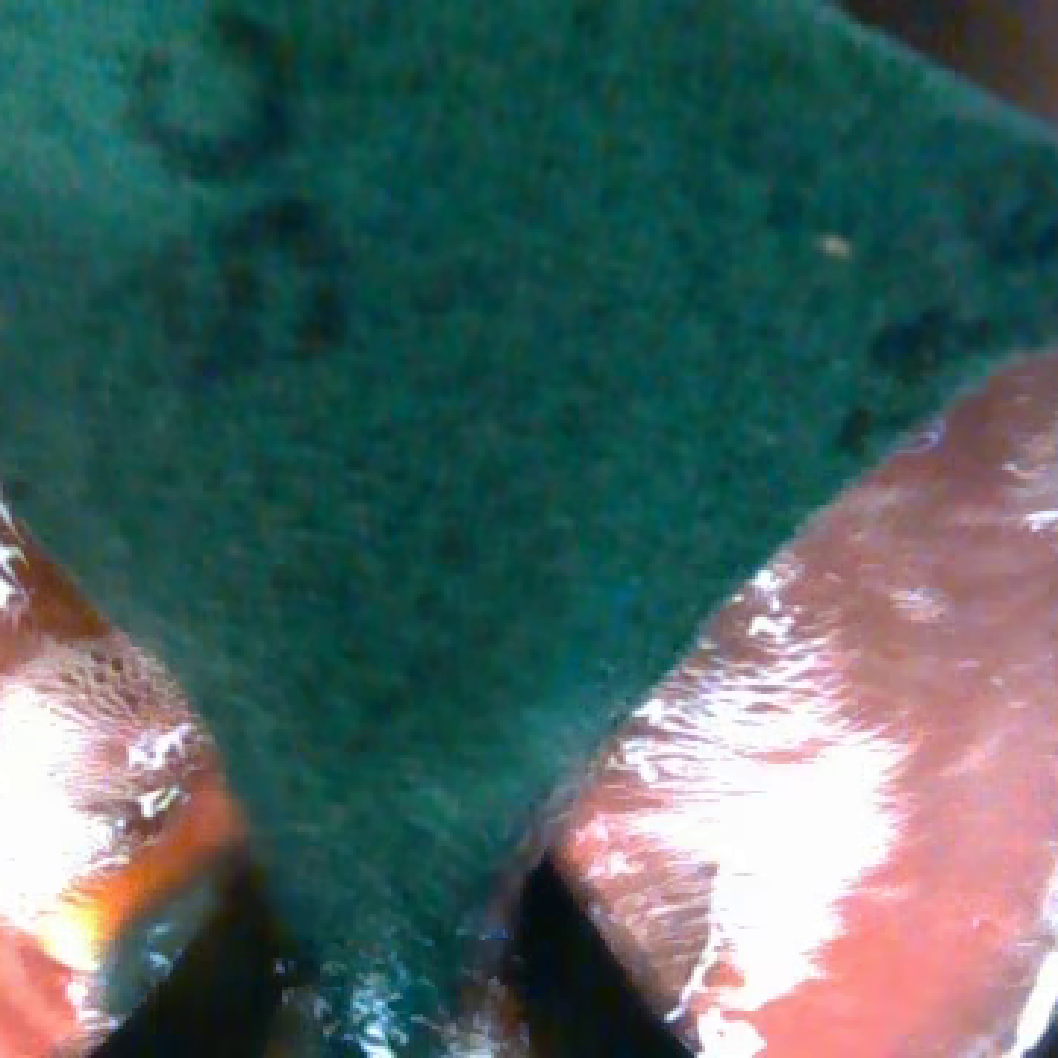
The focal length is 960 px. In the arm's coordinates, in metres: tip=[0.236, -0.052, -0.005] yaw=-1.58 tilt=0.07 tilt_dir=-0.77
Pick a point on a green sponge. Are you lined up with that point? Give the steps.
Green sponge: pixel (451, 383)
Going straight down, the gripper lands at: (387, 869)
Gap right in the image ~ 0.005 m
Gap up in the image ~ 0.050 m
Image right, in the arm's axes = (cos(yaw), sin(yaw)) = (cos(-1.58), sin(-1.58)) = (-0.009, -1.000)
Image up, in the arm's axes = (-sin(yaw), cos(yaw)) = (1.000, -0.009)
Move = gap right * image right + gap up * image up = 0.005 * (-0.009, -1.000) + 0.050 * (1.000, -0.009) = (0.050, -0.005) m
Goal = tip + move = (0.236, -0.052) + (0.050, -0.005) = (0.286, -0.057) m
Distance to move = sqrt(0.050**2 + (-0.005)**2) = 0.050 m
Lined up (within 0.02 m)? 0.050 >= 0.02, so no
